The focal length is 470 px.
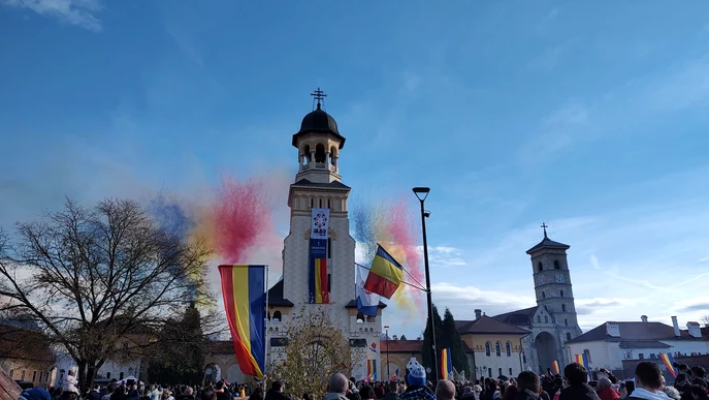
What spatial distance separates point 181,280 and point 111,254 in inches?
165

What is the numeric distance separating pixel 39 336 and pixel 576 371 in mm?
26915

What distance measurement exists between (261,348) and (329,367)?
18.2 ft

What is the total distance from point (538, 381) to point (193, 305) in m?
27.0

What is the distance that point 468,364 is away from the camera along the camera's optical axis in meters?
57.8

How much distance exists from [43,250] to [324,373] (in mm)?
18514

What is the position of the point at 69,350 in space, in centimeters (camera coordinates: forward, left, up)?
(2482, 1497, -792)

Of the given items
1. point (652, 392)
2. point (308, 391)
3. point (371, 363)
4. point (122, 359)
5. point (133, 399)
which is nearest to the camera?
point (652, 392)

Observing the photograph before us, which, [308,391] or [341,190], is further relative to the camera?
[341,190]

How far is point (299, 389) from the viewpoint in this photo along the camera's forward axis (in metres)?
16.1

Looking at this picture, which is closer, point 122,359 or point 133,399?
point 133,399

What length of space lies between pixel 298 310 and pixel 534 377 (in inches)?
1514

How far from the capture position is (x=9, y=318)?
2505cm

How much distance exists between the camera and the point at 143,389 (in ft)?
66.0

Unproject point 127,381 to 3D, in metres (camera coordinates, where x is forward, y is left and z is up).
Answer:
(22.15, 10.65, -8.52)

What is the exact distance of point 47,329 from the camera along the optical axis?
2519 centimetres

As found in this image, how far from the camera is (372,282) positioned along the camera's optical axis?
18.3 m

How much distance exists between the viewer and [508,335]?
63390 mm

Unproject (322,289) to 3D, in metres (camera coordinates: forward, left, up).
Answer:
(42.08, 2.86, -8.02)

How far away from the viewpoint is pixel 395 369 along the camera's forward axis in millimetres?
53974

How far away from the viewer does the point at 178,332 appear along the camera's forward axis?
2756 cm

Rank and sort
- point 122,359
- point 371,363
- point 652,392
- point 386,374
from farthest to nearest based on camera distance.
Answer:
point 386,374 → point 371,363 → point 122,359 → point 652,392

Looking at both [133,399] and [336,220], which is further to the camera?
[336,220]
